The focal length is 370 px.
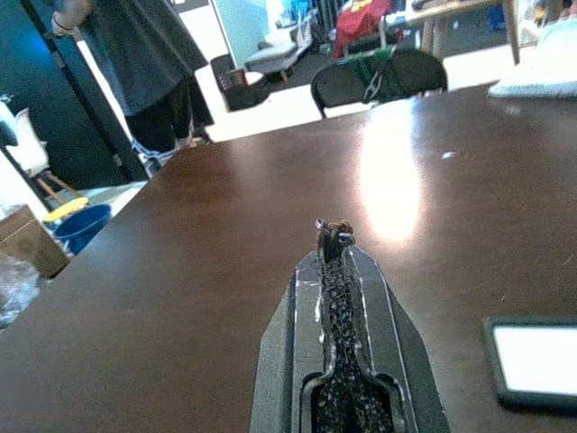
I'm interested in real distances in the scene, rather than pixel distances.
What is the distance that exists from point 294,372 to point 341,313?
0.018 metres

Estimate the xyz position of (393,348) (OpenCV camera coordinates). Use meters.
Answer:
(0.019, 0.025, 0.069)

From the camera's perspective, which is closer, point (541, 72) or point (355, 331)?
point (355, 331)

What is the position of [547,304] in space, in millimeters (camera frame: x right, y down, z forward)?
(185, 64, 268)

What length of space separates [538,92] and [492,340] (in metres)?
0.482

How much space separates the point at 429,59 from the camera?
1001 mm

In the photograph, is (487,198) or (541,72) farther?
(541,72)

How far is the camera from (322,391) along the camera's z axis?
6.6 centimetres

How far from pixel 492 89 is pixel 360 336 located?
677 mm

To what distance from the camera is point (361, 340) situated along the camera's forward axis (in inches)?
2.82

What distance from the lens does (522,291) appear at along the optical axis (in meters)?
0.284

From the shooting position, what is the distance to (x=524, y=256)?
0.312m

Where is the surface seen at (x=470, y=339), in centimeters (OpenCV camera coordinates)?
(12.6, 8.7, 26.3)

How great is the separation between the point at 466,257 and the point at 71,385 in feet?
1.242

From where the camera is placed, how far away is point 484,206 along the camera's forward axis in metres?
0.384

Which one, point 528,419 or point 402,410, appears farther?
point 528,419

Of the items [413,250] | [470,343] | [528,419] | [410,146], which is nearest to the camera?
[528,419]

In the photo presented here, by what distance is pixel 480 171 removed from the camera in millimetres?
440

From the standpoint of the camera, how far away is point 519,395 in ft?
0.726

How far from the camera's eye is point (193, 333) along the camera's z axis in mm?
352

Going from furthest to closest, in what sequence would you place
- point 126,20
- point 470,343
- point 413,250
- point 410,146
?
point 126,20 → point 410,146 → point 413,250 → point 470,343

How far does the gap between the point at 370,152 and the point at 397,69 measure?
60.2 centimetres
